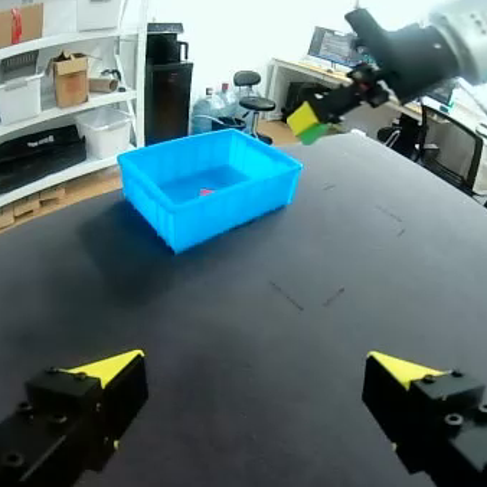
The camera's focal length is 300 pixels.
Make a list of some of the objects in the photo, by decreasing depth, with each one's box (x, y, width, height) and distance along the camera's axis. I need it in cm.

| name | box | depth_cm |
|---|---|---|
| computer monitor | [308, 27, 54, 41] | 254.6 |
| black office chair | [233, 71, 44, 73] | 223.9 |
| computer monitor | [425, 81, 30, 27] | 200.9 |
| clear plastic container | [76, 107, 57, 53] | 157.6 |
| cardboard box | [52, 52, 37, 56] | 111.6 |
| blue plastic bin | [118, 130, 185, 122] | 46.9 |

